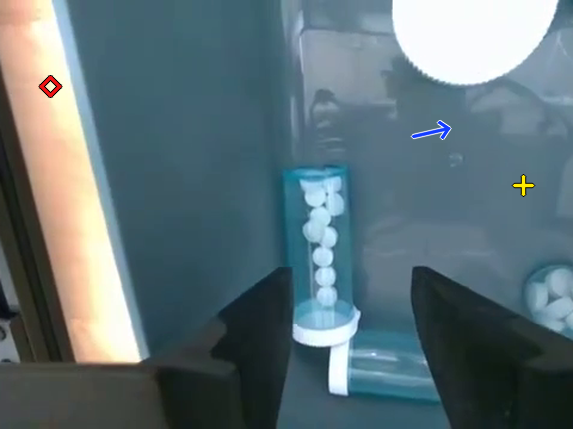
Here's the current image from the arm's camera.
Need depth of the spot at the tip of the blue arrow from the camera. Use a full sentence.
Along the camera's viewing axis, the spot at the tip of the blue arrow is 127 millimetres out.
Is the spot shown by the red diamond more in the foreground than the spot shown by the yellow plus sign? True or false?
false
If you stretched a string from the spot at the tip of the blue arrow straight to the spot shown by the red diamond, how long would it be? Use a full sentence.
The real-world distance between the spot at the tip of the blue arrow and the spot shown by the red diamond is approximately 161 millimetres.
